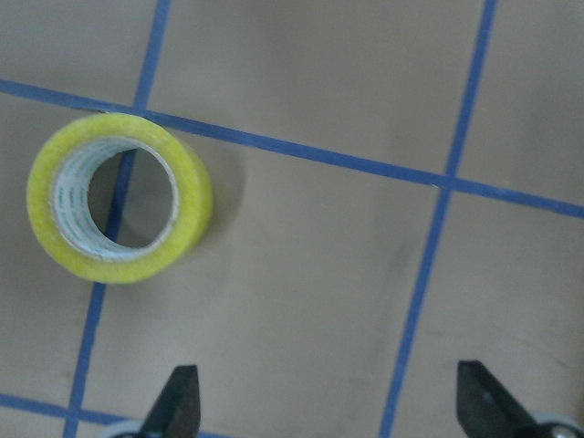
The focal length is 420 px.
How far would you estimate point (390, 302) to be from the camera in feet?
1.082

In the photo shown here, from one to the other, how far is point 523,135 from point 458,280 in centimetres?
12.2

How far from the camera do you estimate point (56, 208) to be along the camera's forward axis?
10.75 inches

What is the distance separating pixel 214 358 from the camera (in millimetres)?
328

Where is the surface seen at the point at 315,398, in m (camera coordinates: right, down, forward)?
(0.017, 0.139, 0.332)

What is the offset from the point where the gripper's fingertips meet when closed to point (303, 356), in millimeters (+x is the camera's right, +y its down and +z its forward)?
(-4, 48, 170)

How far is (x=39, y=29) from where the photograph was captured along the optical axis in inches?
12.21

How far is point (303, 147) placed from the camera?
0.321 metres

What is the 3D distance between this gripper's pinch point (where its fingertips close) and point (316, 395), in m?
0.189

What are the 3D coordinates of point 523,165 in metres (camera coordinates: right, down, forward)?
(0.178, -0.043, 0.327)

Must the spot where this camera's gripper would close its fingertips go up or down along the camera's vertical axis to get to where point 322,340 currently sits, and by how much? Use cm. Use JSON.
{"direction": "down", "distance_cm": 3.6}

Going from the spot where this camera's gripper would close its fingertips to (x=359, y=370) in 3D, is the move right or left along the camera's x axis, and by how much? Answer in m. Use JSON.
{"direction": "right", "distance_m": 0.039}

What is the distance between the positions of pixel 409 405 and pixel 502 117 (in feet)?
0.775

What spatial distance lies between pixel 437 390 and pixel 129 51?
35.1 cm

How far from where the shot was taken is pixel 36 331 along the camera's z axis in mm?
322

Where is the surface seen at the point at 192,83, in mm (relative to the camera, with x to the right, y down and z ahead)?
(-75, -103, 316)

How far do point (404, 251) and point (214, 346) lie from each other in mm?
164

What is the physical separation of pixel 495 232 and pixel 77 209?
31.3cm

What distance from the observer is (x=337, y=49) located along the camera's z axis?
31.7 cm

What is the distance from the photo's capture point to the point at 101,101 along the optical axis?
1.034 ft

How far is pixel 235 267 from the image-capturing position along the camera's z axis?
32.5 centimetres

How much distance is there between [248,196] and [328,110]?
89 mm
